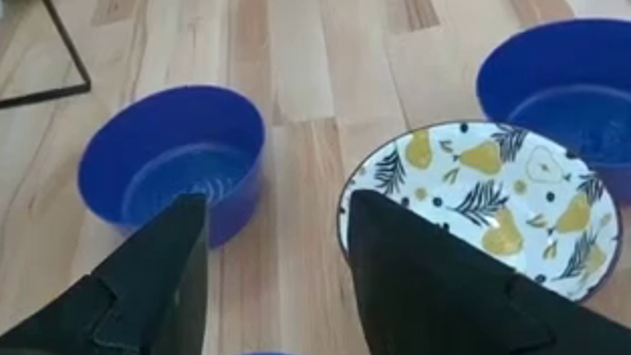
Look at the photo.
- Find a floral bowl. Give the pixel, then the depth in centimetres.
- 480,204, 37 centimetres
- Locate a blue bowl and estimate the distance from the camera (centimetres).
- 172,162, 45 centimetres
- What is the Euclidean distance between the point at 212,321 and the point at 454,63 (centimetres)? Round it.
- 25 centimetres
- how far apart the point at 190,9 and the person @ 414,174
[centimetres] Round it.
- There isn't a person in this view.
